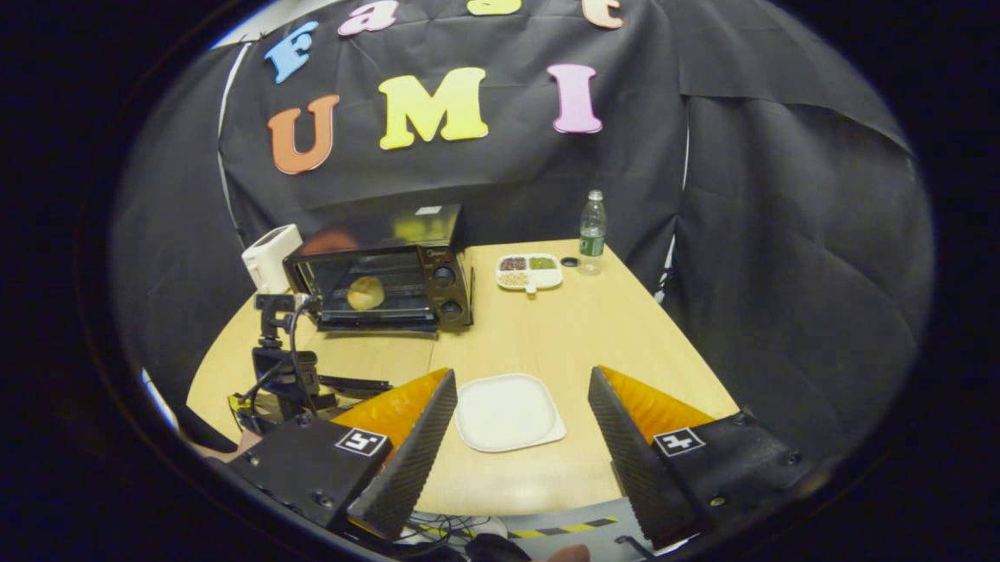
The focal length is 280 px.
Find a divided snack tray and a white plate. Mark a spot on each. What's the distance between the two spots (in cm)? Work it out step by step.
Divided snack tray: at (516, 274), depth ≈ 62.5 cm
White plate: at (505, 414), depth ≈ 33.1 cm
Offset in the image plane ≈ 21.1 cm
Depth offset = 62.5 - 33.1 = 29.4 cm
Distance = sqrt(offset in the image plane^2 + depth offset^2) = sqrt(21.1^2 + 29.4^2) = 36.2 cm
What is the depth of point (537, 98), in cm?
74.7
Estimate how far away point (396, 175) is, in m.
0.800
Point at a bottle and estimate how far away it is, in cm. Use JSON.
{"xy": [593, 218], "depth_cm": 59.7}
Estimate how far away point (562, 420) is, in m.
0.321
